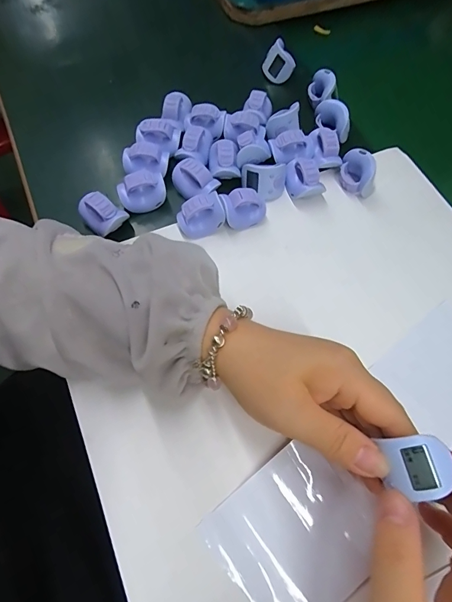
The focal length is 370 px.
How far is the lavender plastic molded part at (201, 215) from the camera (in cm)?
31.9
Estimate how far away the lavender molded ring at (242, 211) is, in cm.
32.5
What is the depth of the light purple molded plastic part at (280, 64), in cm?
40.6
